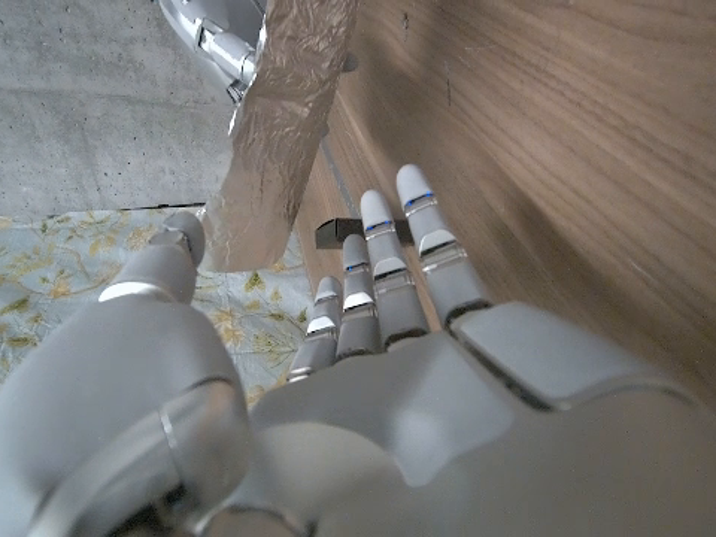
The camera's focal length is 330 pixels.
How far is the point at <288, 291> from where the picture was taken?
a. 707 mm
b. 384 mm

a.

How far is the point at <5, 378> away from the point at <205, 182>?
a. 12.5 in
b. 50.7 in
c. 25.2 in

c.

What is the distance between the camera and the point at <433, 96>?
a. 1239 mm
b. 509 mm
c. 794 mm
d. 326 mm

d.

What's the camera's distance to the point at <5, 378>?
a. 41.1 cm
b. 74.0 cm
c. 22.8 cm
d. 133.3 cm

a.

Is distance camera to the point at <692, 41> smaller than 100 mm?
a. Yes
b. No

b.

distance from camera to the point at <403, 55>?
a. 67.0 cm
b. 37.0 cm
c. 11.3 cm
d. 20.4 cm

b.

